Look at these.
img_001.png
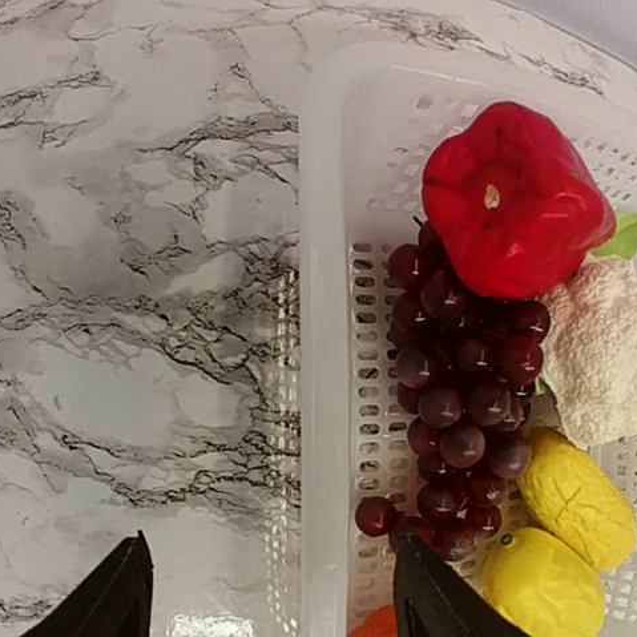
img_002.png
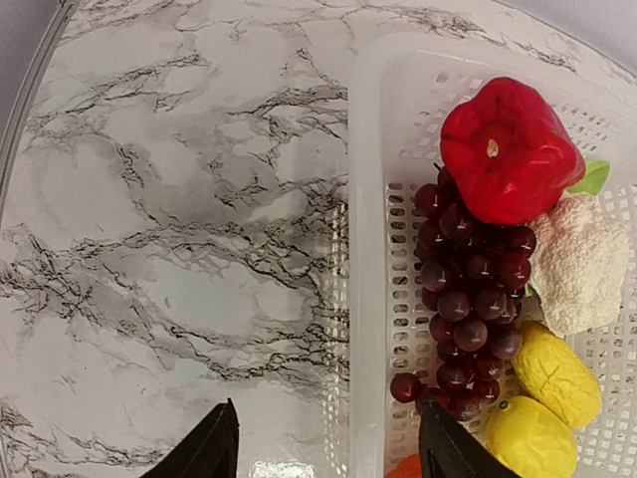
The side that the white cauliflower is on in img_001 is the right.
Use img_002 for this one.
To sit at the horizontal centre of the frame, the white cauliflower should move left.
